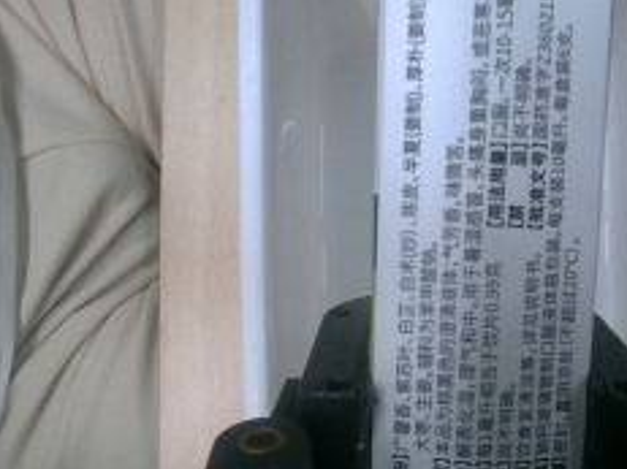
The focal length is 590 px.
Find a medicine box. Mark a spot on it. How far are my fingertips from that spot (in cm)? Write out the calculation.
Where the fingertips would meet: pixel (444, 354), depth ≈ 11.2 cm
Medicine box: pixel (487, 267), depth ≈ 7.4 cm
Forward = object depth - fingertip depth = 7.4 - 11.2 = -3.8 cm
Right of the fingertips ≈ 0.2 cm
Down from the fingertips ≈ -1.3 cm
Straight-line distance = sqrt(forward^2 + right^2 + down^2) = sqrt((-3.8)^2 + 0.2^2 + (-1.3)^2) = 4.0 cm
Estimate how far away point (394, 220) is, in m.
0.075
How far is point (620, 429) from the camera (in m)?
0.077
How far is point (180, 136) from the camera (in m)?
0.299
